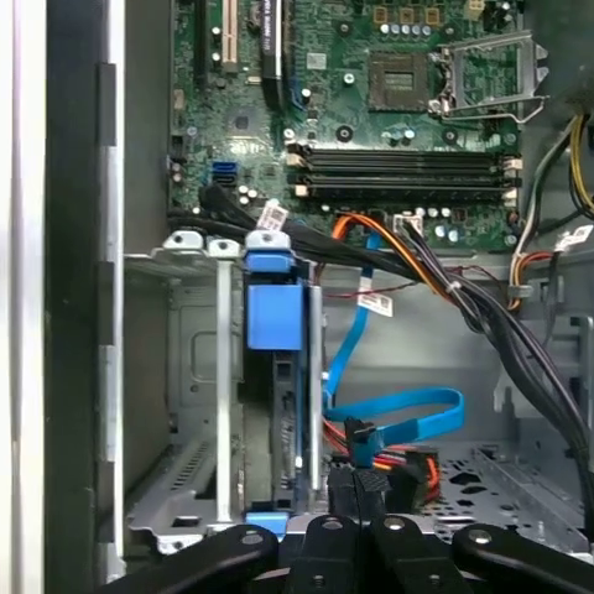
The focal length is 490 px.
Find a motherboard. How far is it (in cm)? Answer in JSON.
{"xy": [323, 108], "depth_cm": 34.2}
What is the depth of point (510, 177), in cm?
33.2
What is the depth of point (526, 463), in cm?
34.1
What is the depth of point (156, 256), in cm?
20.5
